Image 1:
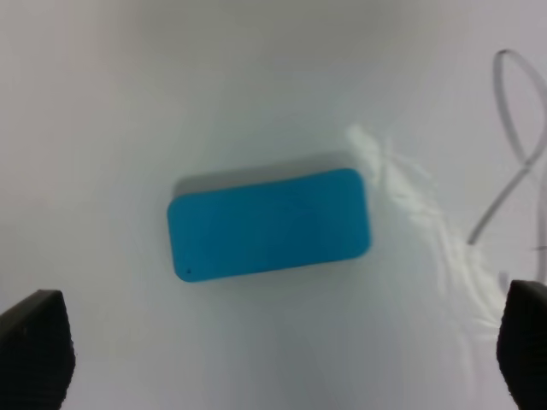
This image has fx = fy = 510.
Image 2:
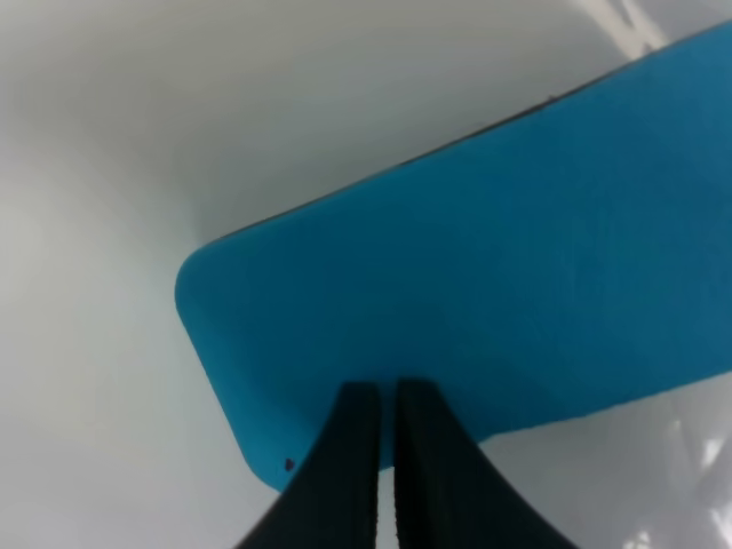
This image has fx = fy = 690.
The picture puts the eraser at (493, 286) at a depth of 11.6 centimeters.
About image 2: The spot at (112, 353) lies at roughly 17.1 centimeters from the camera.
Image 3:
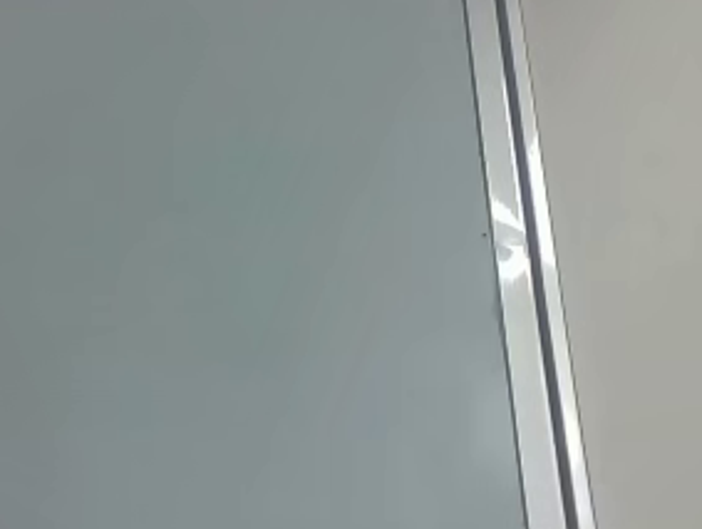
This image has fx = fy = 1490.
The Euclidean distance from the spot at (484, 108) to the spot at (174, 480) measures 15.8 centimeters.
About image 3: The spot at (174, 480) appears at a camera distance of 38.7 centimeters.
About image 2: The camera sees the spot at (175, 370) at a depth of 16.8 centimeters.
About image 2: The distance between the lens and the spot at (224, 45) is 15.2 centimeters.
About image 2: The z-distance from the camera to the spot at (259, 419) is 12.8 centimeters.
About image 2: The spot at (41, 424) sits 17.9 centimeters from the camera.
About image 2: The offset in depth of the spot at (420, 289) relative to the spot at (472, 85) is -2.4 centimeters.
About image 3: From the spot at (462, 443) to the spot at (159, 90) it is 14.4 centimeters.
